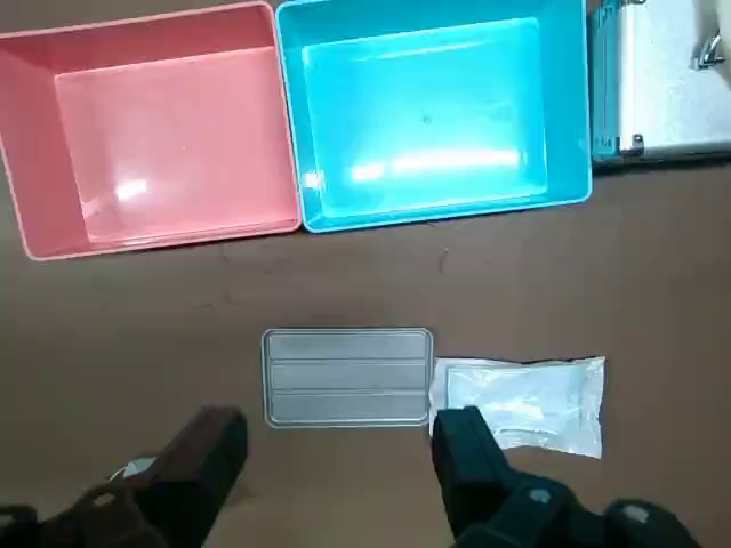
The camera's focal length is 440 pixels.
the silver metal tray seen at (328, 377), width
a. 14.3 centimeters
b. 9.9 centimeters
a
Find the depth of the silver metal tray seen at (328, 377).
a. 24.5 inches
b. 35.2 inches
a
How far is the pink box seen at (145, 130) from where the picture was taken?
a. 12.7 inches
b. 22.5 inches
b
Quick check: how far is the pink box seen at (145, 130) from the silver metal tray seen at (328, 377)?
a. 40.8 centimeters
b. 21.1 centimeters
a
